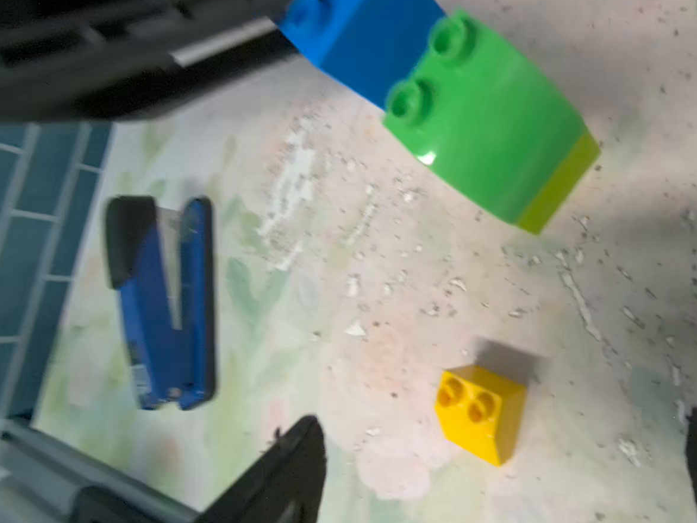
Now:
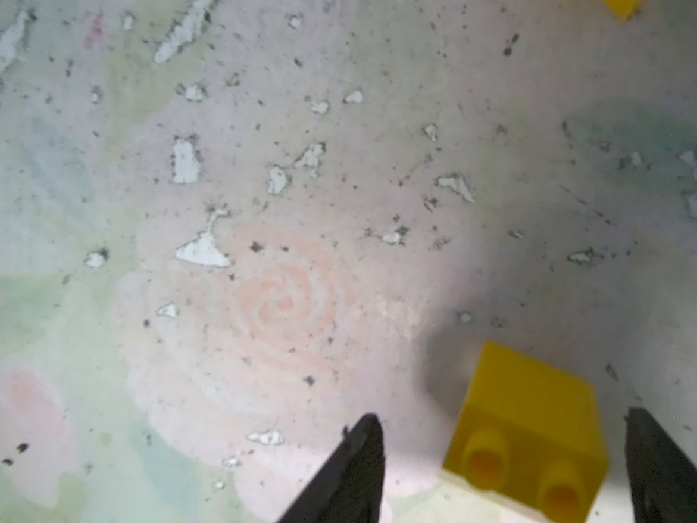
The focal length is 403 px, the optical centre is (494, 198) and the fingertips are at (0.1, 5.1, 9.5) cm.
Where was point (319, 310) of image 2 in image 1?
[400, 354]
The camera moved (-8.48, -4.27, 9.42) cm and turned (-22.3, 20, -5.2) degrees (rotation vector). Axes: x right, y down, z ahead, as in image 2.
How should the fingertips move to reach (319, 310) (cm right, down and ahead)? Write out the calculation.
Same point in image 1: (400, 354)
Lens distortion: small, but non-square pixels can throw off triangulation
Depth by eye ≈ 11.4 cm
Right of the camera ≈ -5.0 cm
Down from the camera ≈ 2.9 cm
From the fingertips = (right, down, depth) - fingertips = (-5.0, 2.9, 11.4) - (0.1, 5.1, 9.5) = (-5.1, -2.2, 1.9) cm
Between the fingers? no
